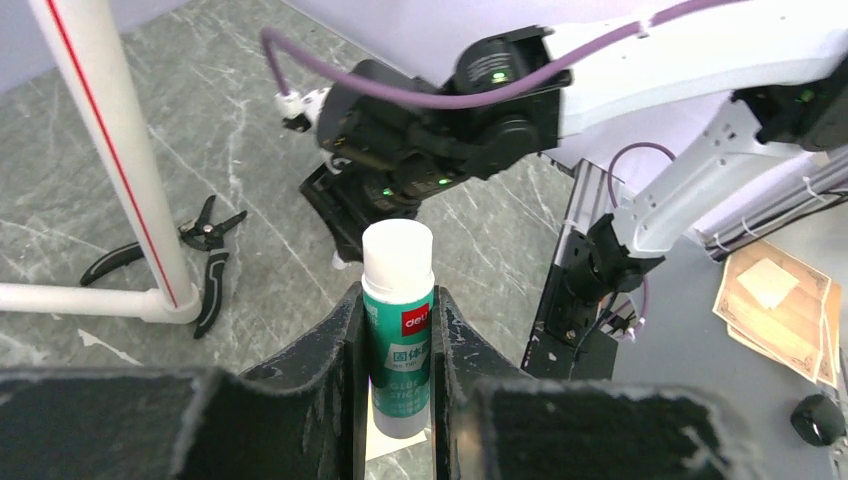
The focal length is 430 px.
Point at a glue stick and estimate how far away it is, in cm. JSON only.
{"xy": [398, 280], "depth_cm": 10.6}
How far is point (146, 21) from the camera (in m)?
0.636
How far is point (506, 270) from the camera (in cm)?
62.1
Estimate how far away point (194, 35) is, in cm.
65.5
